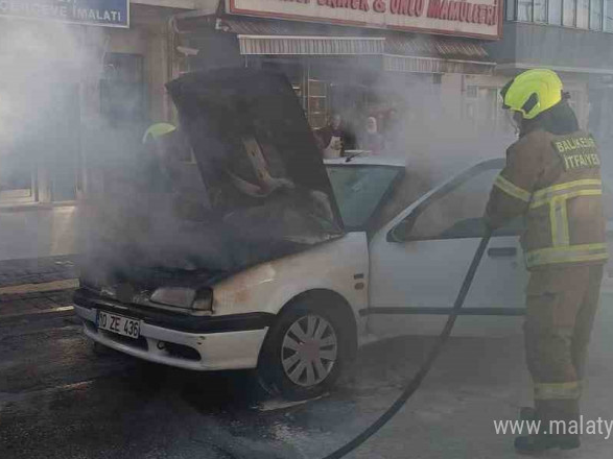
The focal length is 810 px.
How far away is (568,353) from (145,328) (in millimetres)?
2205

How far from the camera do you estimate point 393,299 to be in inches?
191

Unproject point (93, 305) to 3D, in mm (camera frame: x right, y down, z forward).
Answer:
(-1274, 453, 4851)

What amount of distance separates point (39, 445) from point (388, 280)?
2151 mm

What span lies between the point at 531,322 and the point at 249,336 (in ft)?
4.77

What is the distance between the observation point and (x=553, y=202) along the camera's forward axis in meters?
3.85

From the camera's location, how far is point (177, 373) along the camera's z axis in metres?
5.04

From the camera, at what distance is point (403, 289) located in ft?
16.0

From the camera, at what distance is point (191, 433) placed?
4.05 m

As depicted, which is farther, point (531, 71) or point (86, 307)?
point (86, 307)

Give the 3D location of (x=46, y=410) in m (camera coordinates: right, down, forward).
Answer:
(-1.40, 0.98, 4.38)

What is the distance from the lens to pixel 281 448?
3864mm

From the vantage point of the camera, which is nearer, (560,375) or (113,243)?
(560,375)

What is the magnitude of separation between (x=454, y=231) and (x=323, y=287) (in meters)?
0.97

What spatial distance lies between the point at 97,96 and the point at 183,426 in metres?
3.11

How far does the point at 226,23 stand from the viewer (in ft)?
42.0

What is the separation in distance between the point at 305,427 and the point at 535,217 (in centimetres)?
156

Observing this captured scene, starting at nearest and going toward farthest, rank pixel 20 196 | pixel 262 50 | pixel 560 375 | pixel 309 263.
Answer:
1. pixel 560 375
2. pixel 309 263
3. pixel 20 196
4. pixel 262 50

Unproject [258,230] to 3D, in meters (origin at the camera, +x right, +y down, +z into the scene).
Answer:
(-0.28, 0.00, 4.66)

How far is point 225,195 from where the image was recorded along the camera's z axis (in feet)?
15.6

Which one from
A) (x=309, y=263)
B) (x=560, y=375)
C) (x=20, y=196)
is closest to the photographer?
(x=560, y=375)

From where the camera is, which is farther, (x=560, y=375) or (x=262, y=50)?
(x=262, y=50)

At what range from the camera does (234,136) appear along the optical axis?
4.68 metres
